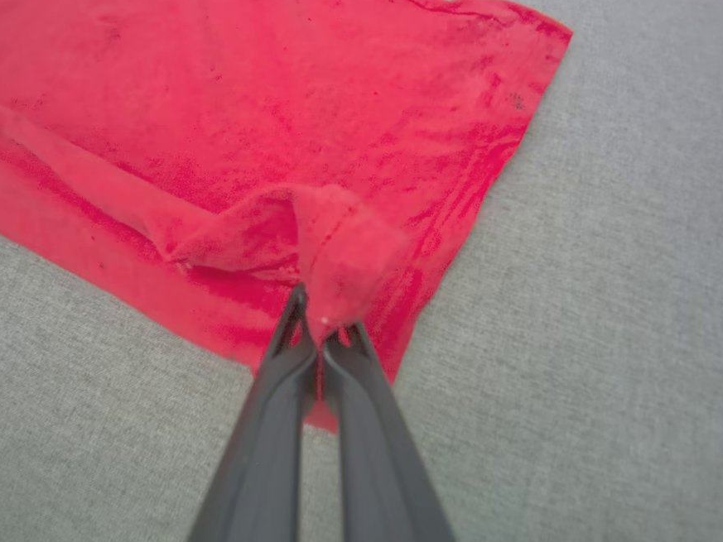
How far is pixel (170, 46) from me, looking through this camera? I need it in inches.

8.7

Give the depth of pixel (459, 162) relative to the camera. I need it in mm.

202

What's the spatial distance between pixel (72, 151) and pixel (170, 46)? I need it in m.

0.091

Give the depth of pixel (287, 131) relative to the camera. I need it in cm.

20.2

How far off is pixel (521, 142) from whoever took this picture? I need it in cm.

21.4

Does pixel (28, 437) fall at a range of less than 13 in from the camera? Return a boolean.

True

